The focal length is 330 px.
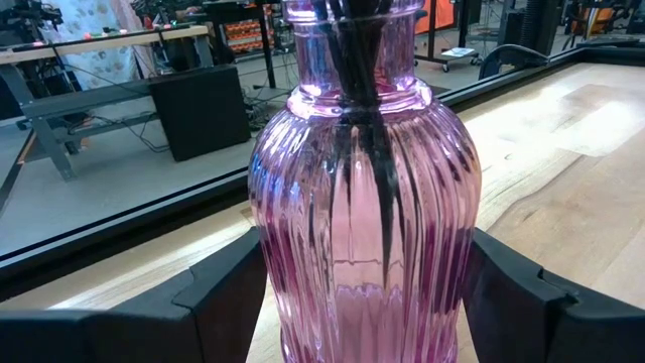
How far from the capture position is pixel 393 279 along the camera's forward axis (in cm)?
8.1

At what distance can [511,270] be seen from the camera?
73 millimetres

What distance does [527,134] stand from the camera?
295 millimetres

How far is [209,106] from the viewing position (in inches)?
90.34

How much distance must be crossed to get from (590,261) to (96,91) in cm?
268.0

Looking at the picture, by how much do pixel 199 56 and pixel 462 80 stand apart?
252.7cm

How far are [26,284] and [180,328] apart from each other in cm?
19.4

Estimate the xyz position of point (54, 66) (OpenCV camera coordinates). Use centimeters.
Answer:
(-211.2, -92.6, 252.2)

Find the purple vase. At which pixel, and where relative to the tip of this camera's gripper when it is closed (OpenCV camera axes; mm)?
(364, 222), offset (-1, -10, -34)

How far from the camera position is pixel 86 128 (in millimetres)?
2436

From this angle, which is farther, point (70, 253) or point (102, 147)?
point (102, 147)

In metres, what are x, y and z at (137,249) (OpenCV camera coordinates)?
(-0.118, 0.041, 0.203)

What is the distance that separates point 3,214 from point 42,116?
0.655m

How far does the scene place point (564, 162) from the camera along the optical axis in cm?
24.6

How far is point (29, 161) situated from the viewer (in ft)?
8.626

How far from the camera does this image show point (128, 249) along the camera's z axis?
0.667 ft

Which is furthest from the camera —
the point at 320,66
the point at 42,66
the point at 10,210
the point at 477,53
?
the point at 477,53

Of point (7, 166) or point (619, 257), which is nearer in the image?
point (619, 257)
